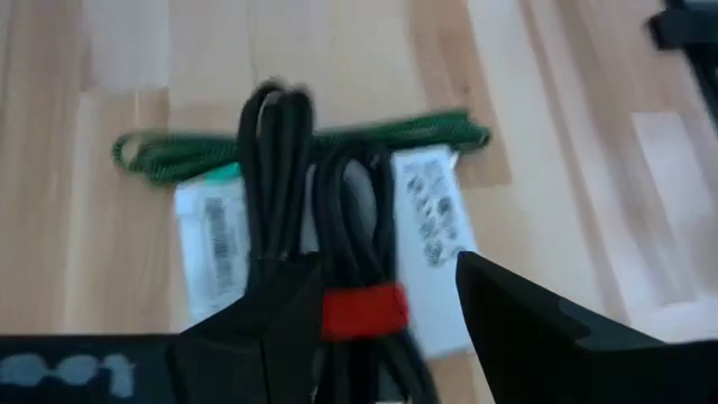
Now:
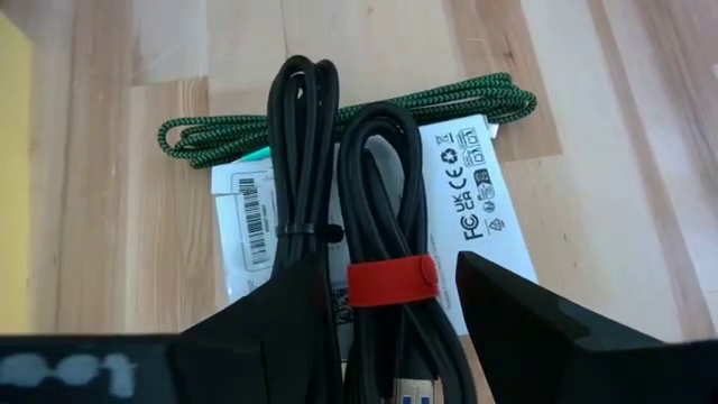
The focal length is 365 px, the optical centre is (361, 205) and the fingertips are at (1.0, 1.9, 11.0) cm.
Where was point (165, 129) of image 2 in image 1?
[121, 142]
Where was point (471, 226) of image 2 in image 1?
[436, 252]
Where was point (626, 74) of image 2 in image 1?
[564, 111]
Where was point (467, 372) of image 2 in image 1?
[432, 392]
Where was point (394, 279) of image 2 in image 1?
[368, 307]
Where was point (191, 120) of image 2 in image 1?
[151, 135]
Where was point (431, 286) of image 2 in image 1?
[402, 314]
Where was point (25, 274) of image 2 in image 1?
out of view
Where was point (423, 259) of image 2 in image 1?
[396, 288]
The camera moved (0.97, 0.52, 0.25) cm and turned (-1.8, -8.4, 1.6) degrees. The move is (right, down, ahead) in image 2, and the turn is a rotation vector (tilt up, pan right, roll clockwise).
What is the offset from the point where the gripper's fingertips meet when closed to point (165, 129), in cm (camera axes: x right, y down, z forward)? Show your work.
In image 1: (121, 142)
Lens distortion: small
Corrected for the turn = (121, 142) rotated by (1.8, 8.4, -1.6) degrees = (189, 141)
Parallax in x = 189 − 165 = 24 px
Pixels from centre = 189 − 361 = -172 px
Depth = (focal length × move right − pixels from centre × move ahead) ÷ parallax = (365 × 0.97 − (-172) × 0.25) ÷ 24 = (354.05 − (-43)) ÷ 24 = 397.05 ÷ 24 = 16.5 cm
Right of the camera ≈ -9.0 cm
Down from the camera ≈ -3.5 cm
From the fingertips = (right, down, depth) − fingertips = (-9.0, -3.5, 16.5) − (1.0, 1.9, 11.0) = (-10.0, -5.4, 5.5) cm
Between the fingers? no
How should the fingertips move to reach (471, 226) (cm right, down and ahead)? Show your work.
In image 1: (436, 252)
Lens distortion: small
Corrected for the turn = (436, 252) rotated by (1.8, 8.4, -1.6) degrees = (495, 239)
Parallax in x = 495 − 471 = 24 px
Pixels from centre = 495 − 361 = 134 px
Depth = (focal length × move right − pixels from centre × move ahead) ÷ parallax = (365 × 0.97 − 134 × 0.25) ÷ 24 = (354.05 − 33.5) ÷ 24 = 320.55 ÷ 24 = 13.4 cm
Right of the camera = (x − centre x) × depth ÷ focal length = (471 − 361) × 13.4 ÷ 365 = 4.0 cm
Down from the camera = (y − centre y) × depth ÷ focal length = (226 − 205) × 13.4 ÷ 365 = 0.8 cm
From the fingertips = (right, down, depth) − fingertips = (4.0, 0.8, 13.4) − (1.0, 1.9, 11.0) = (3.0, -1.1, 2.4) cm
Between the fingers? no
